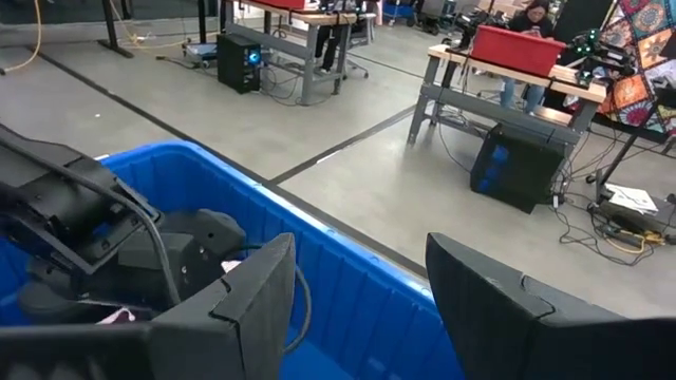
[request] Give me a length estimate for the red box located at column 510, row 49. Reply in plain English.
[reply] Roughly 2 feet at its longest.
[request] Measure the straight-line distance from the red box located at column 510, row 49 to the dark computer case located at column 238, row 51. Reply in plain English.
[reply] approx 8 feet
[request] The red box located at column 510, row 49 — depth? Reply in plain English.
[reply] The depth is 8 feet.
